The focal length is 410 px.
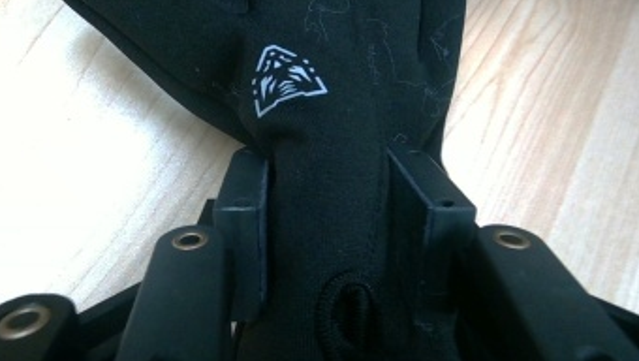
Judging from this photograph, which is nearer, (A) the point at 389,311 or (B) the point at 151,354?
(B) the point at 151,354

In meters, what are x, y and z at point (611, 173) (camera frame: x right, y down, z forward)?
(0.105, -0.002, 0.151)

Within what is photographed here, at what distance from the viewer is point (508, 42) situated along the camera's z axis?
162mm

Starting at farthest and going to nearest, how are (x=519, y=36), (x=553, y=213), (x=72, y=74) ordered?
(x=519, y=36) → (x=553, y=213) → (x=72, y=74)

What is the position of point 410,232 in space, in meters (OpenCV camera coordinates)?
(0.019, 0.011, 0.085)

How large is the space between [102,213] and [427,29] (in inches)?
3.84

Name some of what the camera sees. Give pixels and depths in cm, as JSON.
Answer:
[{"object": "white emblem", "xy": [290, 81], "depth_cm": 9.0}]

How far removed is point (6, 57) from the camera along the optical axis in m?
0.112

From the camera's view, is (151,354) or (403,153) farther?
(403,153)

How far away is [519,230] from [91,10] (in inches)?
4.15

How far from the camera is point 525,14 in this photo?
170 mm

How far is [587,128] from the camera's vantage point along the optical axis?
0.511 feet

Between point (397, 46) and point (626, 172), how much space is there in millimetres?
110

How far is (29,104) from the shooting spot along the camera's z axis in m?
0.109

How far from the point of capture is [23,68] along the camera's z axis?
11.2 centimetres

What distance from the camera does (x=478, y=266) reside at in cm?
7.2

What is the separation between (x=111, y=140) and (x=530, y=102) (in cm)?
14.3

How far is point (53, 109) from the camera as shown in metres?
0.110
